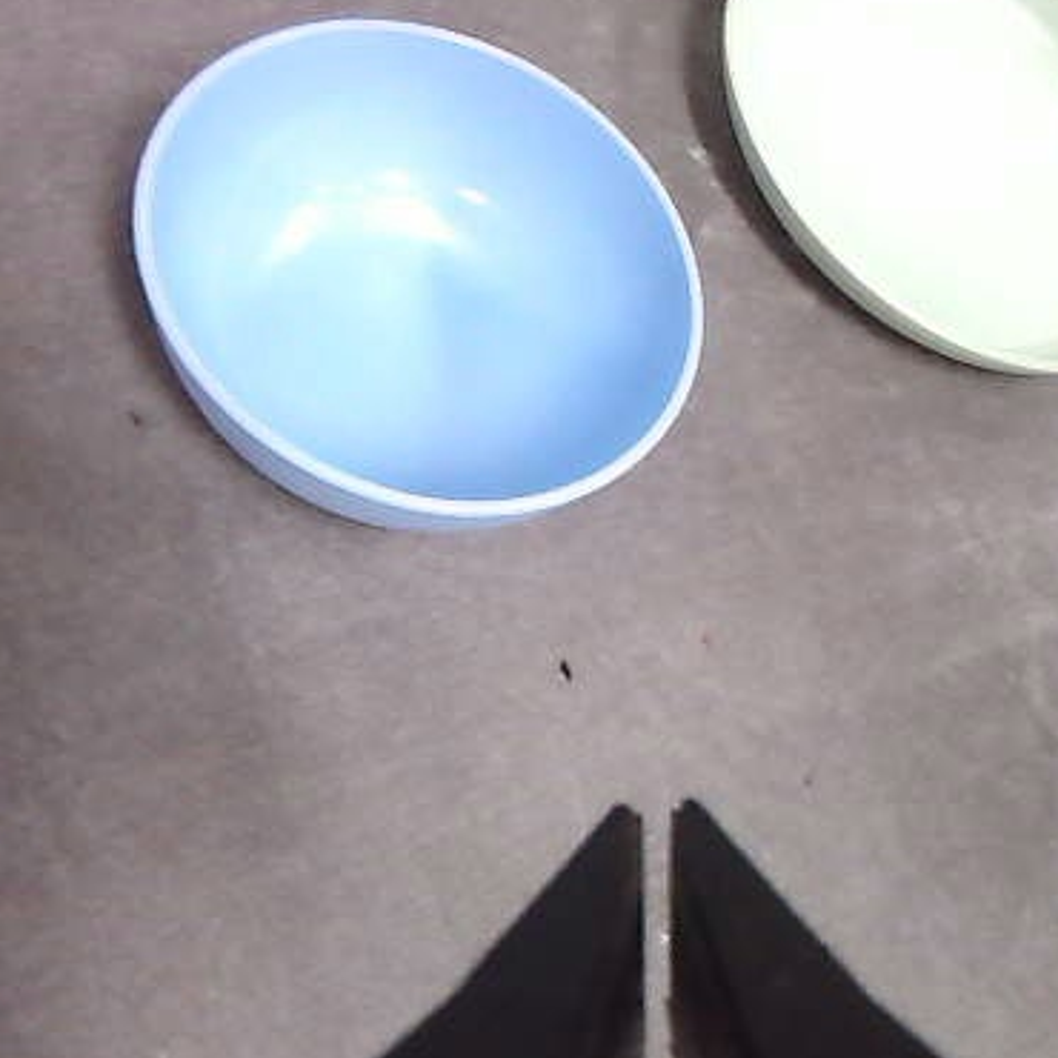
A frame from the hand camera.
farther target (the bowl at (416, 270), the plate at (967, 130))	plate
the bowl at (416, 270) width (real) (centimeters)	13.7
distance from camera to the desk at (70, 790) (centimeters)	28.4
